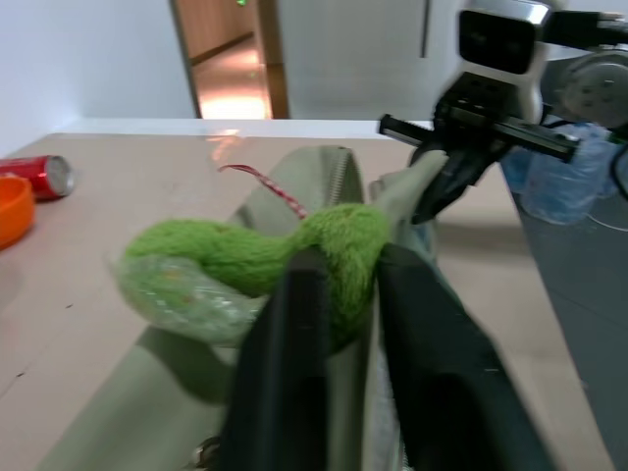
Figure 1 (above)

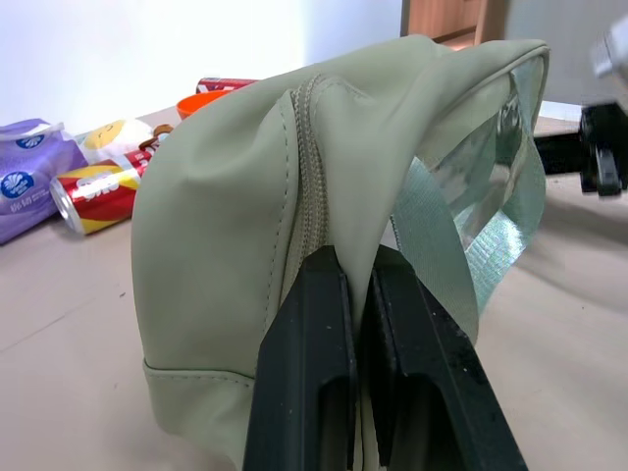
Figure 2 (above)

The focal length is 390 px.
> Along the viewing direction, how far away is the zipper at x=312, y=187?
roughly 9.5 centimeters
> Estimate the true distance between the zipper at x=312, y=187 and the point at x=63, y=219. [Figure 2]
roughly 36.9 centimeters
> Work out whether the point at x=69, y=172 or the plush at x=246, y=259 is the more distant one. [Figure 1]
the point at x=69, y=172
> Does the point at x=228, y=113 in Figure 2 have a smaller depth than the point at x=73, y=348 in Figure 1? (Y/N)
Y
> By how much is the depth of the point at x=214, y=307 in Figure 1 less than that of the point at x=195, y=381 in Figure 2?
2.4 centimeters
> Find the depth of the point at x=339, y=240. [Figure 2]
roughly 8.6 centimeters
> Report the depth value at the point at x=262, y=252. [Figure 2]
roughly 10.4 centimeters
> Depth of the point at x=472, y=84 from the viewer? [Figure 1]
roughly 23.8 centimeters
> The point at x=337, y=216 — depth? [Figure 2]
roughly 8.8 centimeters
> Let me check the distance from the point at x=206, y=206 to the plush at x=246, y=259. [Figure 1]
roughly 37.2 centimeters
